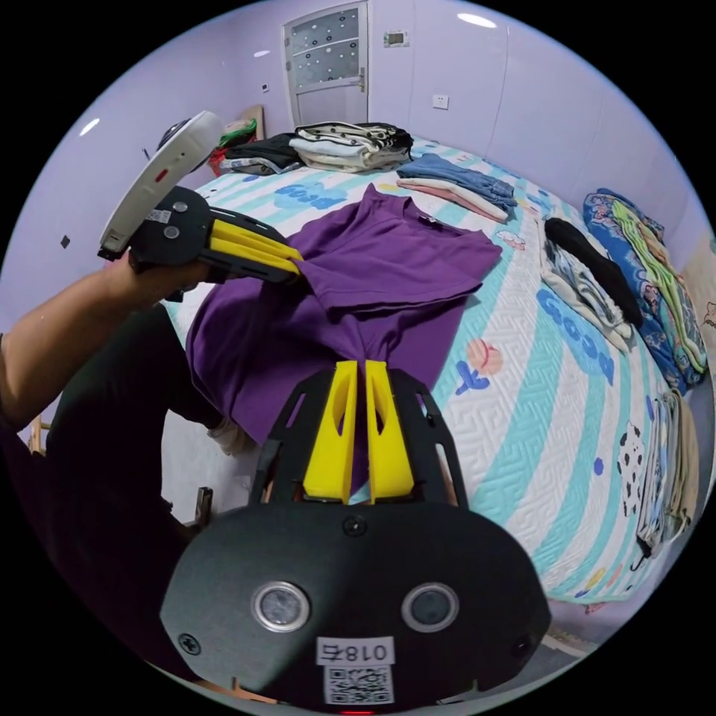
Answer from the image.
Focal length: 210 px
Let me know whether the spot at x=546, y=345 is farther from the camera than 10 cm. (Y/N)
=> Y.
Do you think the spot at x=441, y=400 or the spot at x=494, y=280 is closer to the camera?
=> spot at x=441, y=400
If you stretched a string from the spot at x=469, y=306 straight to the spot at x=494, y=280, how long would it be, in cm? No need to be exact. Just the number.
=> 9
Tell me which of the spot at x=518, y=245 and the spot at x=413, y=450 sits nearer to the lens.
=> spot at x=413, y=450
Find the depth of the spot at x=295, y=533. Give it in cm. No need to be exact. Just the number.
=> 4
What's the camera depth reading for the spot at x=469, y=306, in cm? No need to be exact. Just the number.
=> 26
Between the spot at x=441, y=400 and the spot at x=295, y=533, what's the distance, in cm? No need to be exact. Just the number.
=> 19
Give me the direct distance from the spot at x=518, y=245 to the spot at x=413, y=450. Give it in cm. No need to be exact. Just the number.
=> 52
